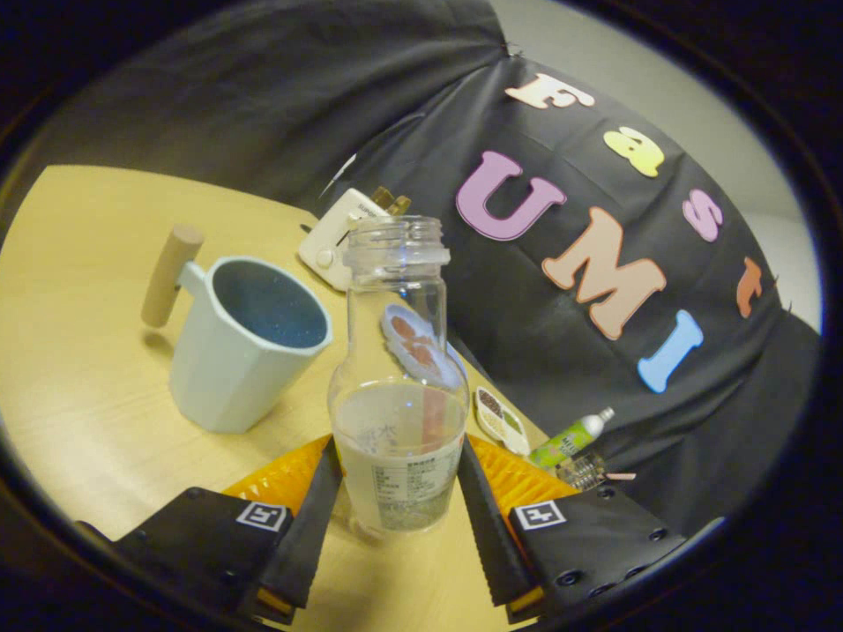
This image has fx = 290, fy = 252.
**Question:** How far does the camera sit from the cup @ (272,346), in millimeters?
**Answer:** 133 mm.

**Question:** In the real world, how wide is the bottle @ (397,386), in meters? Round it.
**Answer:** 0.05 m.

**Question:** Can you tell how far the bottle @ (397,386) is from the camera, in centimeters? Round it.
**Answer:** 10 cm.

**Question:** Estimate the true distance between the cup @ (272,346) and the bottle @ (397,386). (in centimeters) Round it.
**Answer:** 7 cm.

